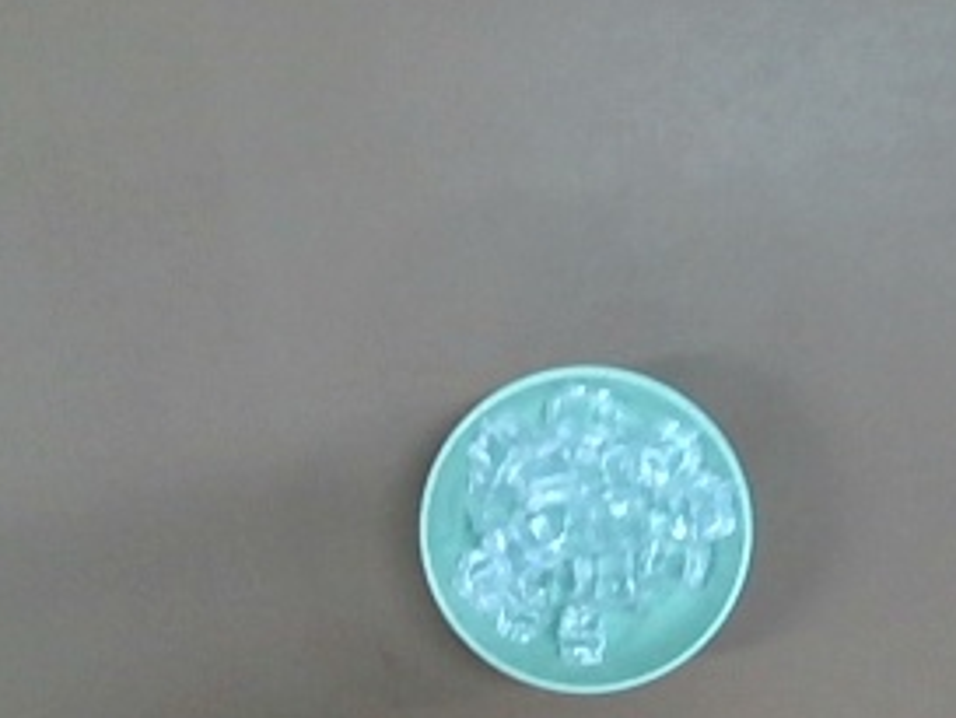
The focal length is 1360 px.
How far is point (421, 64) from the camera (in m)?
0.564
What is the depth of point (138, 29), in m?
0.561
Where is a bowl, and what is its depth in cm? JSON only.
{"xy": [446, 548], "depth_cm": 56.3}
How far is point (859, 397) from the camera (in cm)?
59.0
